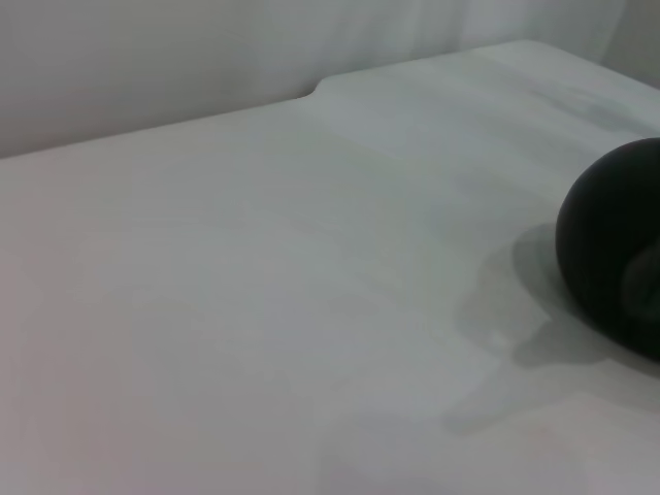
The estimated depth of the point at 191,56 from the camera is 46 centimeters.
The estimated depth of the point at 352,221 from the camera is 38 centimeters.
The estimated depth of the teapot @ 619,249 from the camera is 29 centimeters.
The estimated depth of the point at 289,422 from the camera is 25 centimeters.
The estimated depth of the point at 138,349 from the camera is 26 centimeters.
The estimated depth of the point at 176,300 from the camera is 29 centimeters.
